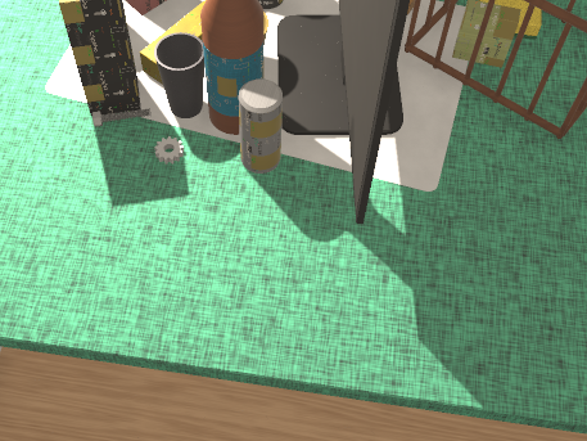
From the camera's point of view, is the cup @ <181, 80> or the monitor @ <366, 28> farther away? Answer in JSON.
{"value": "cup"}
depth of the can @ <260, 125>
Answer in m. Answer in JSON.
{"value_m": 0.965}
Compute the depth of the point at <361, 189> in camera coordinates. Answer in m. Answer in JSON.
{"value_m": 0.857}
